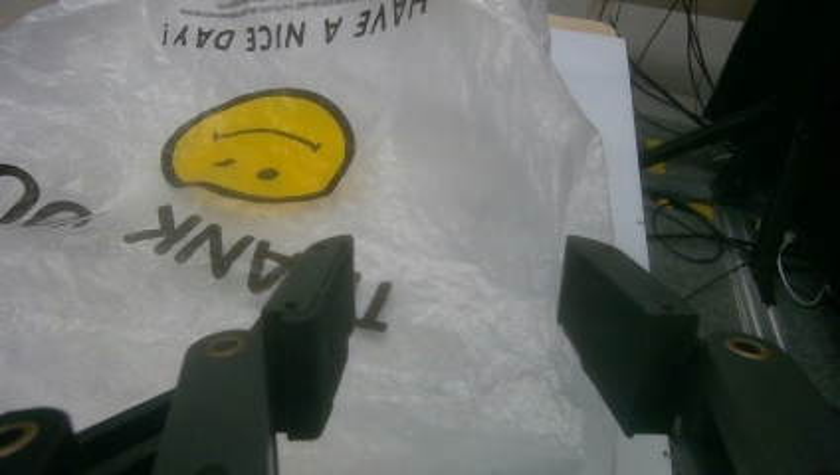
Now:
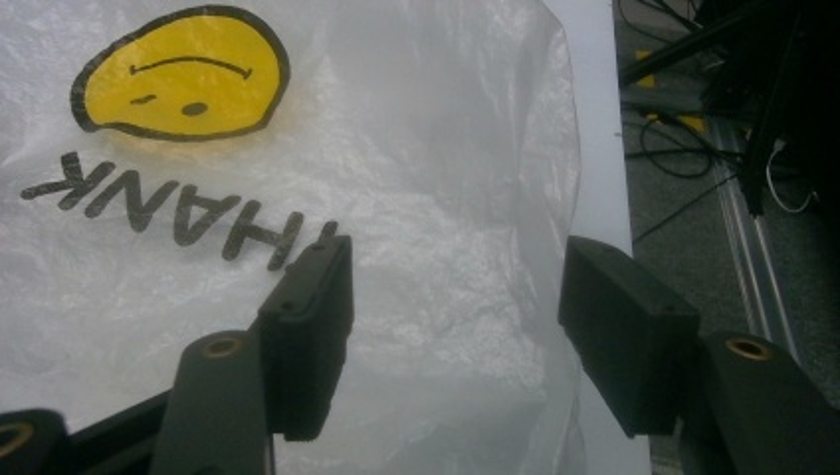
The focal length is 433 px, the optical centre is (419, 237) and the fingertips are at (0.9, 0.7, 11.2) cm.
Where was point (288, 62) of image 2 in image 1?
[354, 140]
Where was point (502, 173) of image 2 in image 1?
[543, 251]
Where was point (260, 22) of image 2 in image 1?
[332, 106]
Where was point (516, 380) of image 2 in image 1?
[556, 439]
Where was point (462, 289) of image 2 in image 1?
[505, 352]
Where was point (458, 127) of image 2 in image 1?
[503, 208]
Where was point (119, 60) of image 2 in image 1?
[205, 127]
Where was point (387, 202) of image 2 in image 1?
[437, 269]
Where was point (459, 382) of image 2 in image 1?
[504, 437]
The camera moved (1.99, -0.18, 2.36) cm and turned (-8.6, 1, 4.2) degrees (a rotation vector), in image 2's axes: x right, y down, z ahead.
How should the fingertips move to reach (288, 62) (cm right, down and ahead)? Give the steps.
Match in image 1: (354, 140)
Lens distortion: small
Without the rotation = (354, 140) rotated by (8.6, -1, -4.2) degrees = (333, 74)
Disparity in x = 333 − 288 = 45 px
Pixels from centre = 333 − 419 = -86 px
Depth = (focal length × move right − pixels from centre × move ahead) / disparity = (433 × 1.99 − (-86) × 2.36) / 45 = (861.67 − (-202.96)) / 45 = 1064.63 / 45 = 23.7 cm
Right of the camera ≈ -7.2 cm
Down from the camera ≈ -9.7 cm
From the fingertips = (right, down, depth) − fingertips = (-7.2, -9.7, 23.7) − (0.9, 0.7, 11.2) = (-8.1, -10.4, 12.5) cm
Between the fingers? no
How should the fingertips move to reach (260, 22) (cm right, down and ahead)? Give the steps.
Match in image 1: (332, 106)
Lens distortion: small
Without the rotation = (332, 106) rotated by (8.6, -1, -4.2) degrees = (306, 38)
Disparity in x = 306 − 260 = 46 px
Pixels from centre = 306 − 419 = -113 px
Depth = (focal length × move right − pixels from centre × move ahead) / disparity = (433 × 1.99 − (-113) × 2.36) / 46 = (861.67 − (-266.68)) / 46 = 1128.35 / 46 = 24.5 cm
Right of the camera ≈ -9.1 cm
Down from the camera ≈ -12.3 cm
From the fingertips = (right, down, depth) − fingertips = (-9.1, -12.3, 24.5) − (0.9, 0.7, 11.2) = (-10.0, -13.0, 13.3) cm
Between the fingers? no
